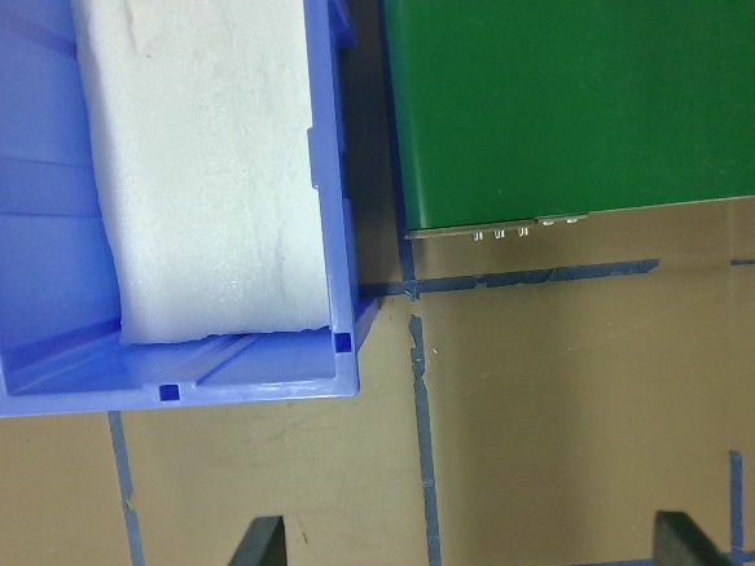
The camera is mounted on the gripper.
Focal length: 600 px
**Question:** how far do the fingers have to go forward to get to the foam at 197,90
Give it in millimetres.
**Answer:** About 258 mm

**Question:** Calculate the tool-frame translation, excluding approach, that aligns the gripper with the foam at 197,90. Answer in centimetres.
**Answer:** Left by 16.0 cm, up by 17.7 cm

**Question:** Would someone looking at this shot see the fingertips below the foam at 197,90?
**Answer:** Yes

